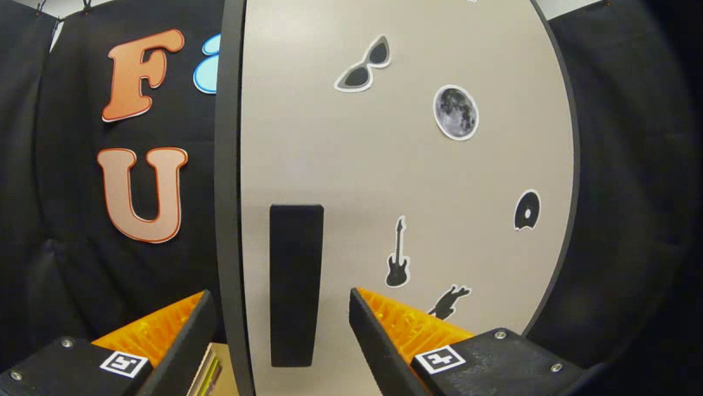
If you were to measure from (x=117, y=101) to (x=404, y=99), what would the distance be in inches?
32.09

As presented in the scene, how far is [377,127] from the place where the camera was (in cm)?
18.5

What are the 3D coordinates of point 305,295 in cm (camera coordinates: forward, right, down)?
(17.2, -2.7, 7.2)

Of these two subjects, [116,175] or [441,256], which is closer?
[441,256]

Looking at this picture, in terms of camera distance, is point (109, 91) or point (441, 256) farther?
point (109, 91)

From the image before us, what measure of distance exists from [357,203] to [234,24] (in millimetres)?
168

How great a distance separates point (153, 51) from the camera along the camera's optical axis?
56.0cm

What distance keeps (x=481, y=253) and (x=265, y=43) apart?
0.251 m

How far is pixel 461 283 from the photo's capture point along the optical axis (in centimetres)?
22.6

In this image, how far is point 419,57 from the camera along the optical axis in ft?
0.613

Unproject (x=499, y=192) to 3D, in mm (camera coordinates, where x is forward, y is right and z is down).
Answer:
(220, 128, -2)

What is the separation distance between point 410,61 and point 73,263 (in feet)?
3.526

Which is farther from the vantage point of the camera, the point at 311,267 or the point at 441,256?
the point at 441,256

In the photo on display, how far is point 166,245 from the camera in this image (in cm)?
63.7

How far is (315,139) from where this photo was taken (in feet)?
0.575

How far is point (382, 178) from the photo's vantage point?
0.191 m

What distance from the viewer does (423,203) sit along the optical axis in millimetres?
203
